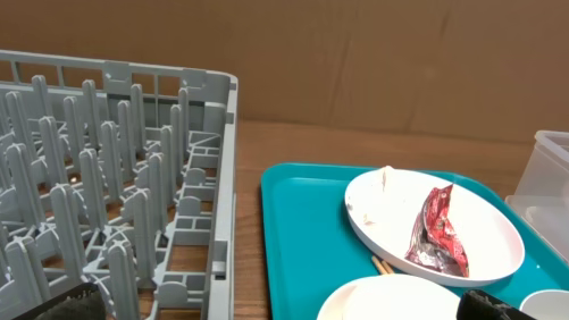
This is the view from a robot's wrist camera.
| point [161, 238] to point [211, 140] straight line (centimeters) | 18.0 |
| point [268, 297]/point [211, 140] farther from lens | point [211, 140] |
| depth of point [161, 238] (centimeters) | 32.1 |
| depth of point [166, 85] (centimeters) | 48.0 |
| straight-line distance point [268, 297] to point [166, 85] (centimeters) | 31.1 |
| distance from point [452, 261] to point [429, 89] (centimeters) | 36.2 |
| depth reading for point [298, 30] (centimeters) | 55.2 |
